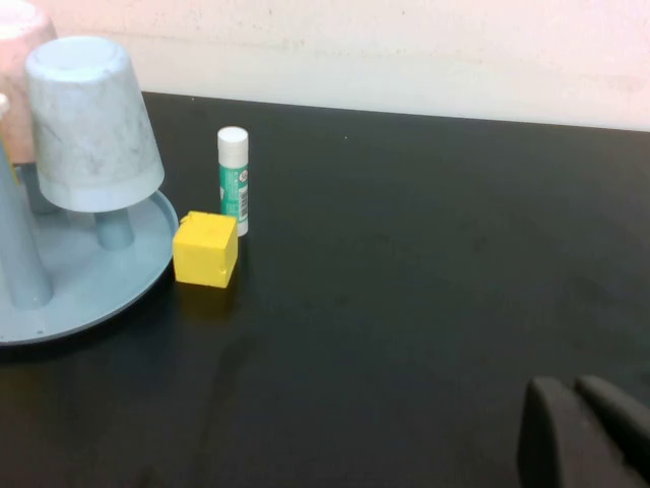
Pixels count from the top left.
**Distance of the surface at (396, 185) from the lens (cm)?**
47.6 cm.

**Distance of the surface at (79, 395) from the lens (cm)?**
31.2 cm.

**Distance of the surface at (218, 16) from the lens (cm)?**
51.2 cm.

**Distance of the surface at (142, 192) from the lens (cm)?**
34.5 cm.

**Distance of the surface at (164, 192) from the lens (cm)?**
44.4 cm.

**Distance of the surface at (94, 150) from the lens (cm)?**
31.7 cm.

